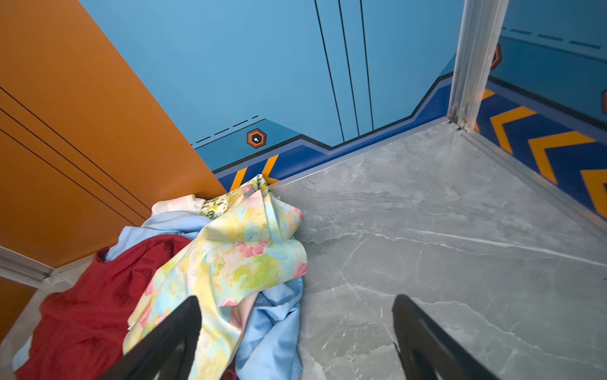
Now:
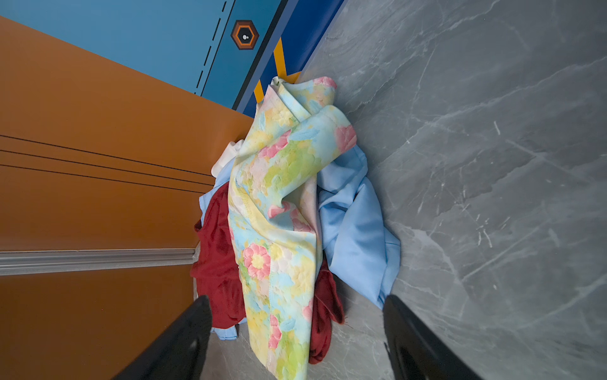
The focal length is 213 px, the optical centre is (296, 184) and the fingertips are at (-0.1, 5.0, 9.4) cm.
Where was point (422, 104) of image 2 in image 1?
[349, 269]
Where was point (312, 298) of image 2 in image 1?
out of view
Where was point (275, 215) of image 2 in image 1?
[226, 305]
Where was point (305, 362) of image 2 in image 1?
out of view
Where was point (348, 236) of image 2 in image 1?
[269, 347]
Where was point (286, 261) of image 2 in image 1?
[200, 347]
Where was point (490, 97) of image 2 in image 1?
[383, 291]
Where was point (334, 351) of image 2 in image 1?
out of view
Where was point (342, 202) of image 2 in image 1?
[275, 315]
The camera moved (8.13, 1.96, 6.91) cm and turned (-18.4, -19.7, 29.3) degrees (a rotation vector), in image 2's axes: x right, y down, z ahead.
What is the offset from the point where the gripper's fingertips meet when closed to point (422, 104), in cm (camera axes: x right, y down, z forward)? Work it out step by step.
Match in image 1: (349, 269)
Lens distortion: small, but non-square pixels can throw off triangulation
Estimated depth ≈ 22.6 cm
Right of the camera ≈ 13.4 cm
Down from the camera ≈ -7.9 cm
From the fingertips = (right, down, depth) - fingertips = (13.4, -7.9, 22.6) - (-0.1, 5.0, 9.4) = (13.5, -12.9, 13.2) cm
Is that point where the fingertips would close? no
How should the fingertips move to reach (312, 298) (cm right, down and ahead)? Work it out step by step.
Match in image 1: out of view, so can't triangulate
Estimated depth ≈ 24.6 cm
Right of the camera ≈ 1.8 cm
Down from the camera ≈ 12.3 cm
From the fingertips = (right, down, depth) - fingertips = (1.8, 12.3, 24.6) - (-0.1, 5.0, 9.4) = (1.9, 7.3, 15.2) cm
Is that point where the fingertips would close? no
